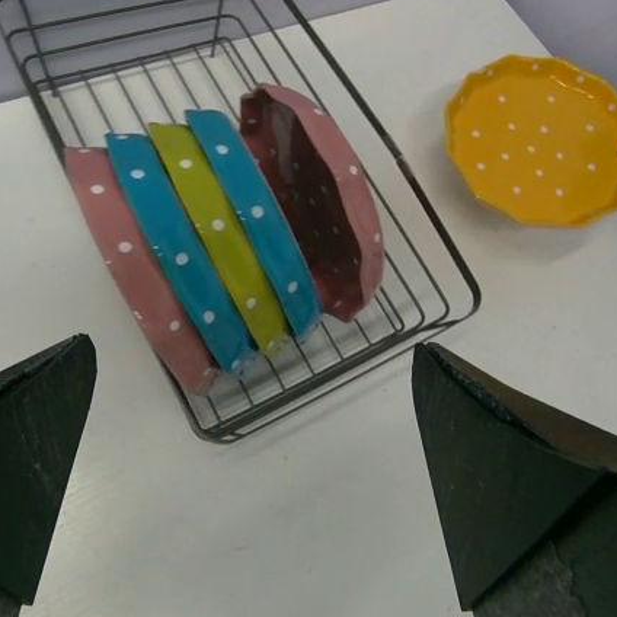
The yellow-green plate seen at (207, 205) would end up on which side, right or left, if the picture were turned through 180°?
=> right
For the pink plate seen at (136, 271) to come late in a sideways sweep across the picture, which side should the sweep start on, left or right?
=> right
